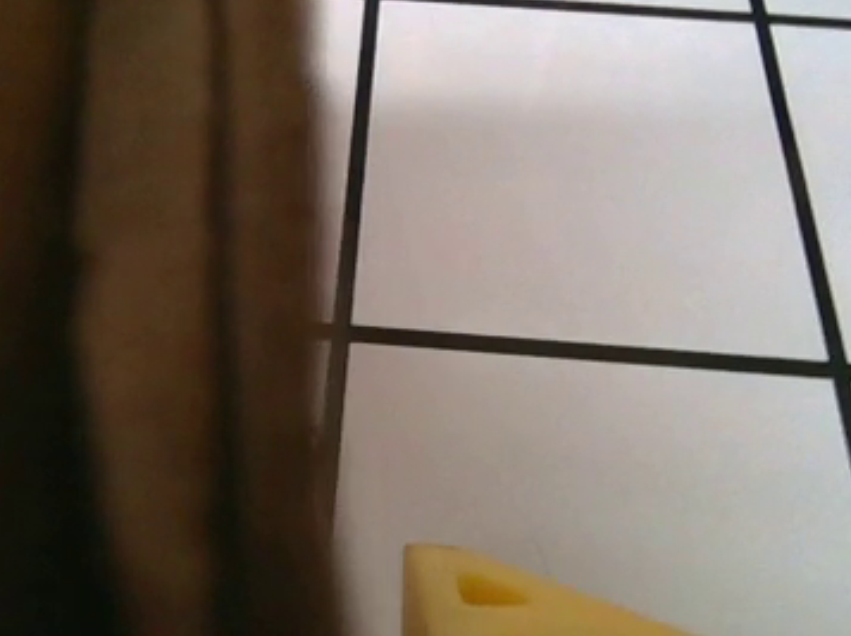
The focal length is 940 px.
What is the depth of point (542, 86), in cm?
22.8
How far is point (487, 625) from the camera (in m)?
0.07
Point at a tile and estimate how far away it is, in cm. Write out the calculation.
Location: (640, 194)
Edge pixels: (367, 161), (790, 192)
Apparent span = √((790 − 367)² + (192 − 161)²) = 424 px
Physical span ≈ 9.5 cm
Depth = focal length × physical span ÷ apparent span = 940 × 9.5 ÷ 424 = 21.1 cm
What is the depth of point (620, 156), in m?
0.22
